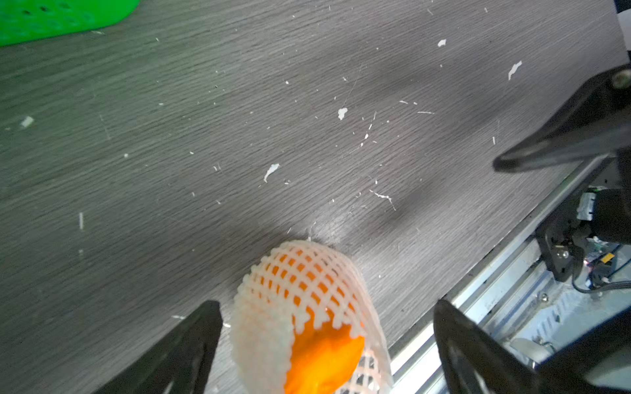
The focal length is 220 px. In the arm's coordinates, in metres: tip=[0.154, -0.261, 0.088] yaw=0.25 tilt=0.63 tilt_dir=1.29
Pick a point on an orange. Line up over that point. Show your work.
Orange: pixel (324, 361)
Where the gripper would land: (310, 299)
Offset right in the image ≈ 0.004 m
Offset up in the image ≈ -0.023 m
Image right, in the arm's axes = (cos(yaw), sin(yaw)) = (cos(0.25), sin(0.25)) = (0.969, 0.247)
Image up, in the arm's axes = (-sin(yaw), cos(yaw)) = (-0.247, 0.969)
Move = offset right × image right + offset up × image up = 0.004 × (0.969, 0.247) + (-0.023) × (-0.247, 0.969) = (0.010, -0.021) m
Goal = tip + move = (0.154, -0.261) + (0.010, -0.021) = (0.164, -0.282) m
Length of the move = √(0.010² + (-0.021)²) = 0.023 m
Already lined up (within 0.02 m)? 0.023 ≥ 0.02, so no
